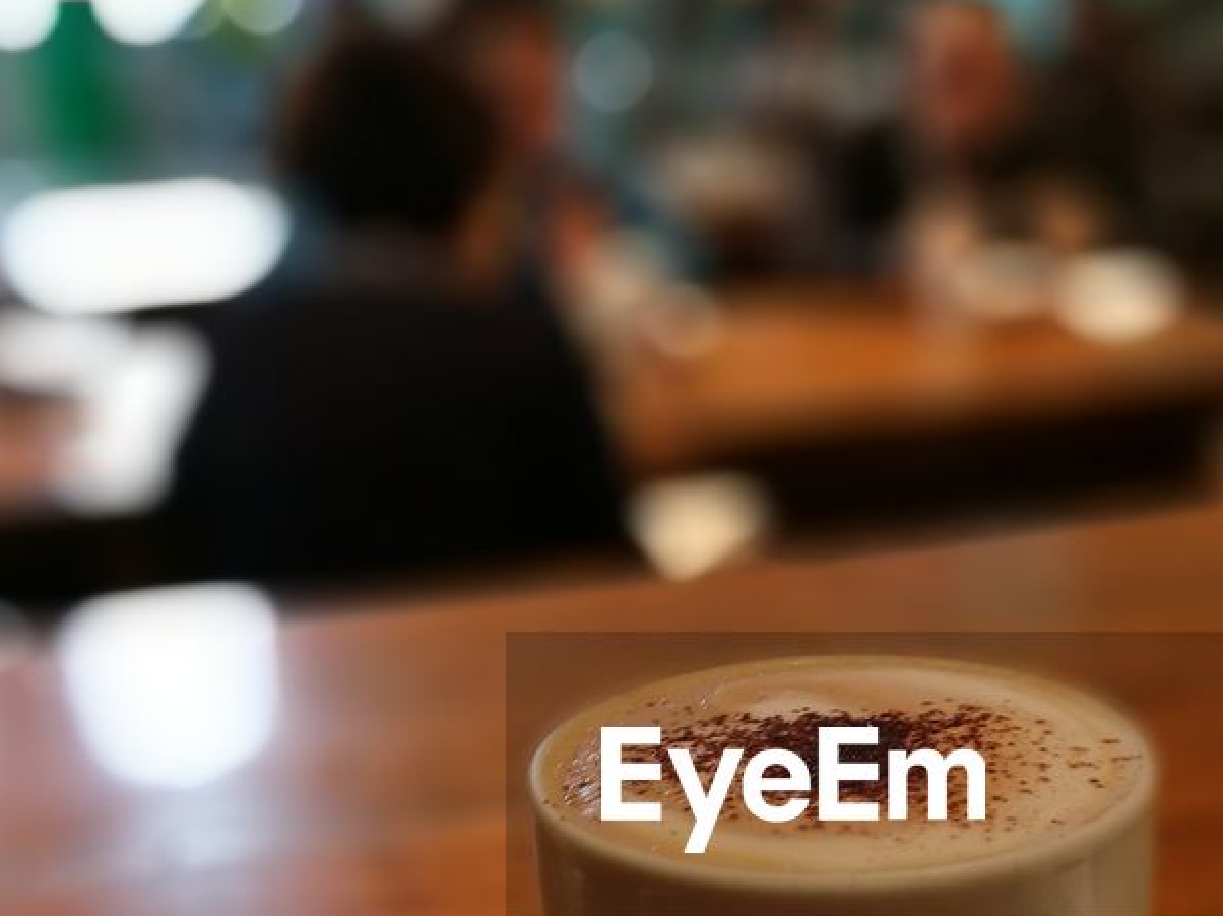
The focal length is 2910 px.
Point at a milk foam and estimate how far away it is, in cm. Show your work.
Location: (909, 709)
Opposite edges: (539, 762), (1142, 756)
Span in the image = sqrt((1142 - 539)**2 + (762 - 756)**2) = 603 px
Real span ~ 8.3 cm
Distance from the camera = focal length * real span / span in the image = 2910 * 8.3 / 603 = 40.1 cm
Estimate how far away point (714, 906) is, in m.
0.360
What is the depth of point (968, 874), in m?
0.359
